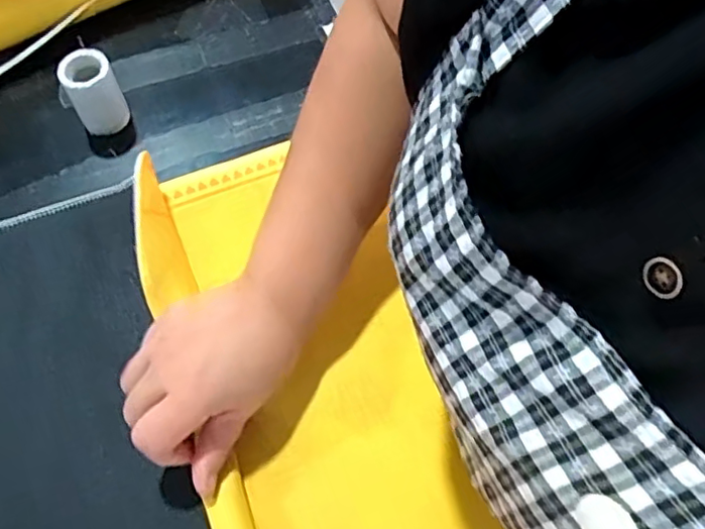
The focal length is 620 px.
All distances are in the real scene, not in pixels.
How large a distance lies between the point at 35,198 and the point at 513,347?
0.436 meters

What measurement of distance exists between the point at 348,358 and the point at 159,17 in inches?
15.97

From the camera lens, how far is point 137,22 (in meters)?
0.594

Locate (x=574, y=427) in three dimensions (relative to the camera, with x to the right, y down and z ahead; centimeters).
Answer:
(7.4, 5.5, 21.9)

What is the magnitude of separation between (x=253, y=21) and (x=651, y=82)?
1.608 ft

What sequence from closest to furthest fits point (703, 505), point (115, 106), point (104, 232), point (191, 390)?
point (703, 505), point (191, 390), point (104, 232), point (115, 106)

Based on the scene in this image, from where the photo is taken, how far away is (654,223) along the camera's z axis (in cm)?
19.9

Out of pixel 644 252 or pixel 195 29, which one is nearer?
pixel 644 252

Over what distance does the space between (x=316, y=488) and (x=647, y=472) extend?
232mm

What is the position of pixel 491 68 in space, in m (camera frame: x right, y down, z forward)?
(0.051, -0.072, 0.227)

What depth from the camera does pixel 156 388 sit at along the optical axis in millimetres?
356

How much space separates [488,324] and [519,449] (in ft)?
0.150

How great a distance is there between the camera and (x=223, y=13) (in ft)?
1.967

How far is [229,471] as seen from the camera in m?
0.377

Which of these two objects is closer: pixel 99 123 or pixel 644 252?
pixel 644 252

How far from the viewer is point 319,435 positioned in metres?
0.401

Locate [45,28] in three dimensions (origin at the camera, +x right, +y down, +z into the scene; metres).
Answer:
(-0.295, -0.226, 0.564)

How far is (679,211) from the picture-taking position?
193 millimetres

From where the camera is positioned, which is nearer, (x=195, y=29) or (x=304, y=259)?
(x=304, y=259)

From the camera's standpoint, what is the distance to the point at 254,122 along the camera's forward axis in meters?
0.547

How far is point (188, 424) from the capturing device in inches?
13.68

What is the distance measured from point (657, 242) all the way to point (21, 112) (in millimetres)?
552

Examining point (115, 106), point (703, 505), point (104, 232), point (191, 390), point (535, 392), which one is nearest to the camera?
point (703, 505)
